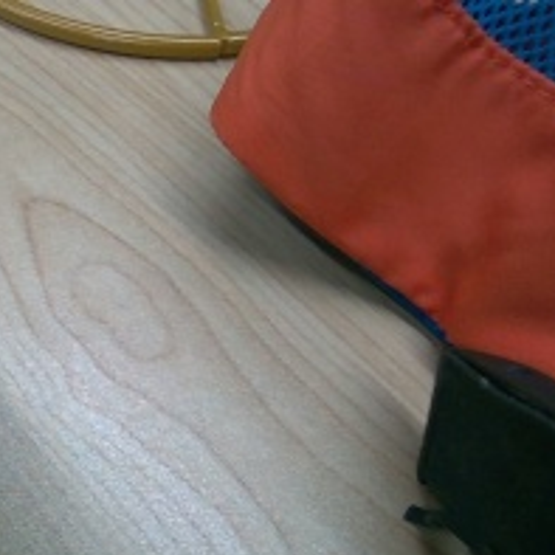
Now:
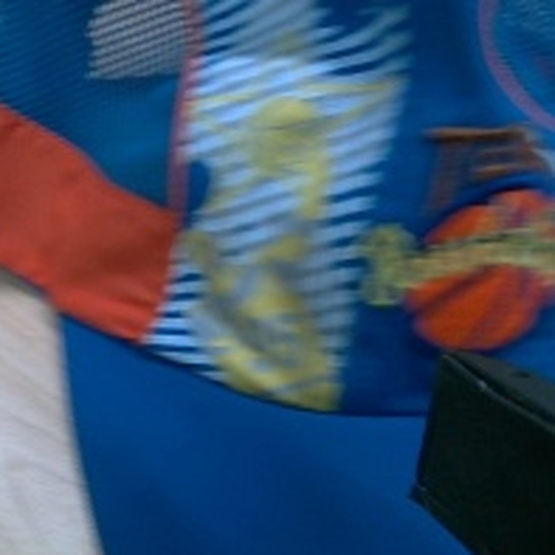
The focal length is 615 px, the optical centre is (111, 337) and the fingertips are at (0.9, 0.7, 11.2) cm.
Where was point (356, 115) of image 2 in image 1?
out of view
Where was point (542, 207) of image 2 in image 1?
out of view
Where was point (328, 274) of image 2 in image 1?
out of view
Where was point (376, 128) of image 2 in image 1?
out of view
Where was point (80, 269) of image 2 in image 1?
[524, 296]
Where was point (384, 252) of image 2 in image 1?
out of view
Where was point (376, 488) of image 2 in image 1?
out of view
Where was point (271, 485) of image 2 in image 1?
out of view
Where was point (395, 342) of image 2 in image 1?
out of view
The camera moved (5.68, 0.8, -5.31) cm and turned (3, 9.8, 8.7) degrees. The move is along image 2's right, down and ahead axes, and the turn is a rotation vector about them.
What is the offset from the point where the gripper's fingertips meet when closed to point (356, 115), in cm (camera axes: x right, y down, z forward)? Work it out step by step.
In image 1: out of view, so can't triangulate
Depth ≈ 11.3 cm
Right of the camera = (x − centre x) × depth ÷ focal length = (356 − 111) × 11.3 ÷ 615 = 4.5 cm
Down from the camera = (y − centre y) × depth ÷ focal length = (115 − 337) × 11.3 ÷ 615 = -4.1 cm
Offset = (right, down, depth) − fingertips = (4.5, -4.1, 11.3) − (0.9, 0.7, 11.2) = (3.6, -4.8, 0.1) cm
Between the fingers? no
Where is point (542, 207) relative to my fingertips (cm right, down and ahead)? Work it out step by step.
In image 1: out of view, so can't triangulate
Depth ≈ 10.9 cm
Right of the camera = (x − centre x) × depth ÷ focal length = (542 − 111) × 10.9 ÷ 615 = 7.6 cm
Down from the camera = (y − centre y) × depth ÷ focal length = (207 − 337) × 10.9 ÷ 615 = -2.3 cm
Offset = (right, down, depth) − fingertips = (7.6, -2.3, 10.9) − (0.9, 0.7, 11.2) = (6.7, -3.0, -0.3) cm
Between the fingers? no
